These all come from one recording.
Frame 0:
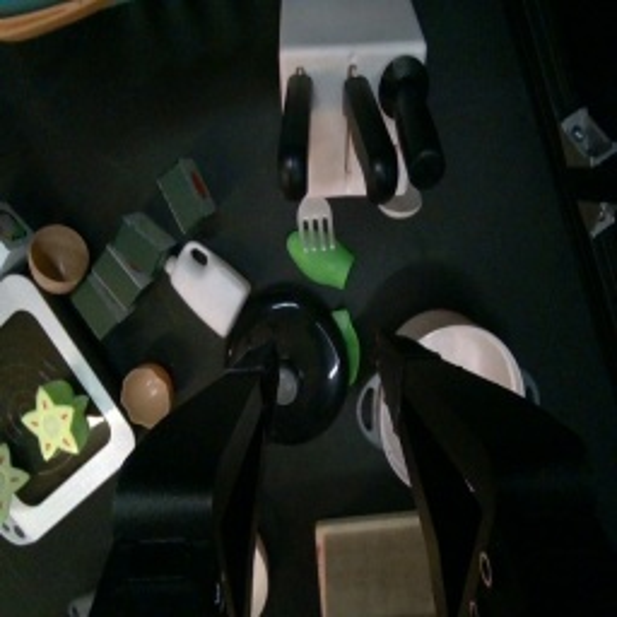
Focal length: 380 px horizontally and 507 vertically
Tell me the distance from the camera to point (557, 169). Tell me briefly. Close to 29.9 centimeters.
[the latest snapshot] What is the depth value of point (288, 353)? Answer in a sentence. I'd estimate 32.2 centimeters.
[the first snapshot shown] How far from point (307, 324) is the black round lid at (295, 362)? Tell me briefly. approx 2.7 centimeters
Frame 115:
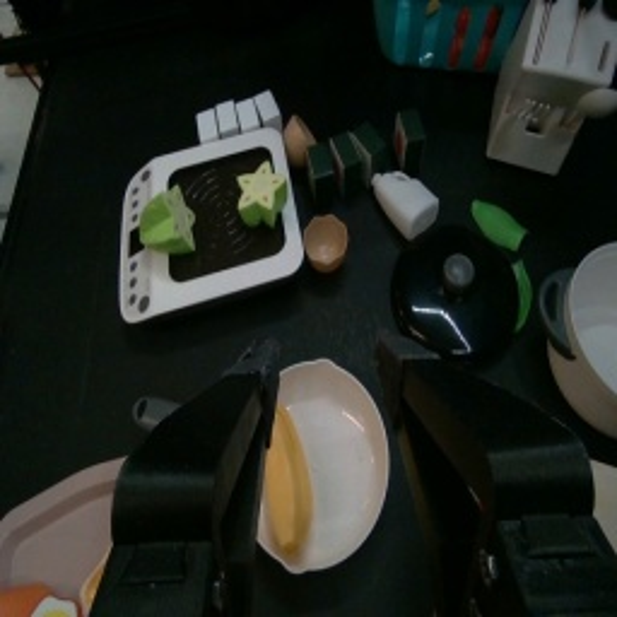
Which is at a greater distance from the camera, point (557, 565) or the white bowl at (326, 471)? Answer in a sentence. It's the white bowl at (326, 471).
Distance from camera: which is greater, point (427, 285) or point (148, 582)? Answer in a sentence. Point (427, 285) is farther.
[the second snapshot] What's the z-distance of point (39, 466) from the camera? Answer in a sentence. I'd estimate 30.8 centimeters.
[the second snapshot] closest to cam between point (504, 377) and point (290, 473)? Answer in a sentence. Point (290, 473) is closest.
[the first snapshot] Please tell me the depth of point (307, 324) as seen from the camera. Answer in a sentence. The depth is 32.0 centimeters.
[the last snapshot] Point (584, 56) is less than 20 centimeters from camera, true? No.
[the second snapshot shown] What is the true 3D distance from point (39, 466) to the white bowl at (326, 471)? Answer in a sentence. They're about 23.6 centimeters apart.
